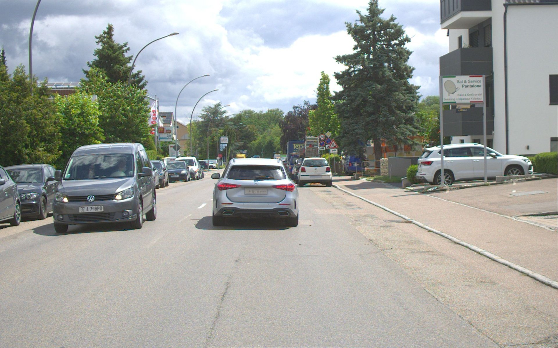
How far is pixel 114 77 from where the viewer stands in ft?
253

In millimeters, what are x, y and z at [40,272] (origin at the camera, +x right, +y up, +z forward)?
(-3064, -1314, 12890)

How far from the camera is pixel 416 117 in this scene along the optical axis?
6357 centimetres

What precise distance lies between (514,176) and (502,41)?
1214 centimetres

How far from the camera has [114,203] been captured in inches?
787

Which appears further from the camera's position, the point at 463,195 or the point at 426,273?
the point at 463,195

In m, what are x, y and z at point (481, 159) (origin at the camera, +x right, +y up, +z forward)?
(7.59, 0.39, 37.04)

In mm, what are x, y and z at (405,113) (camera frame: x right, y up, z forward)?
(8221, 3609, 63787)

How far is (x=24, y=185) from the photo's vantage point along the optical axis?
22.8m

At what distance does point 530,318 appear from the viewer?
31.2ft

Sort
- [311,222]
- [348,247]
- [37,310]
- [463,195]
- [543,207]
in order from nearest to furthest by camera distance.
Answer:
1. [37,310]
2. [348,247]
3. [311,222]
4. [543,207]
5. [463,195]

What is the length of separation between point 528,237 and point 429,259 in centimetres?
397

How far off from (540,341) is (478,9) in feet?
132

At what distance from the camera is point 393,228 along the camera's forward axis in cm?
2071

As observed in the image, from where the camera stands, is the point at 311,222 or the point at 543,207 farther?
the point at 543,207

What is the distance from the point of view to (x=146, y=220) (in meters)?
20.8

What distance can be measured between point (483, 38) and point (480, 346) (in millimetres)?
45151

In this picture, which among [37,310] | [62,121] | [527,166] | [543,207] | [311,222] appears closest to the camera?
[37,310]

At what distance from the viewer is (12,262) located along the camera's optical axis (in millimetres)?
14304

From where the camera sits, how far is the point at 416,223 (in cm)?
2271

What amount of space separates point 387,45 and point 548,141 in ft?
75.8

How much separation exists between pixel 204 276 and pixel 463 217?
473 inches

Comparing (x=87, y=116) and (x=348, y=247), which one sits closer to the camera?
(x=348, y=247)
